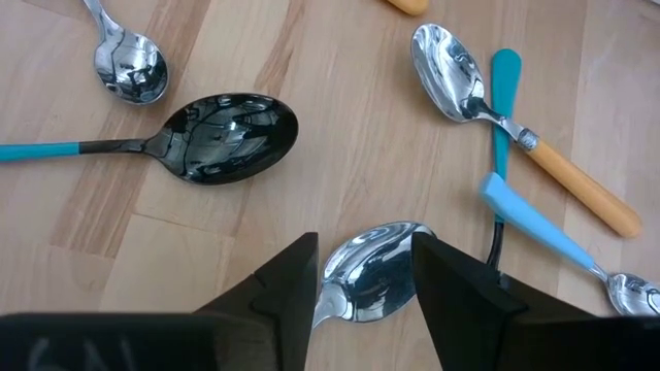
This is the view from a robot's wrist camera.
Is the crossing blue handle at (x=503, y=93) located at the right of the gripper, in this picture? Yes
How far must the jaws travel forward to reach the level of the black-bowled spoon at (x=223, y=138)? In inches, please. That'd be 1.8 in.
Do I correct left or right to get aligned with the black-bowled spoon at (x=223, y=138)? Left!
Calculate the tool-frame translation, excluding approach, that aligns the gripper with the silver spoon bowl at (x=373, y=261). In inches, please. The in-plane displacement from the gripper axis to the silver spoon bowl at (x=373, y=261) amounts to 0.3 in right and 1.2 in down.
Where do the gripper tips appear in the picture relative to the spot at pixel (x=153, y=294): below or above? The gripper tips appear above the spot at pixel (x=153, y=294) in the picture.
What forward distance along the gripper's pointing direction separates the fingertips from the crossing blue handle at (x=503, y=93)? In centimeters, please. Close to 11.7 cm.
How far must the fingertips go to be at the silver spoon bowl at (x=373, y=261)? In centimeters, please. The silver spoon bowl at (x=373, y=261) is 4.9 cm away.
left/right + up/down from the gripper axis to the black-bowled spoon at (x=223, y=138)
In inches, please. The in-plane displacement from the gripper axis to the black-bowled spoon at (x=223, y=138) amounts to 2.3 in left and 1.0 in up.
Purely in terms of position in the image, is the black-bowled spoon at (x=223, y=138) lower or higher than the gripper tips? The black-bowled spoon at (x=223, y=138) is higher in the image.
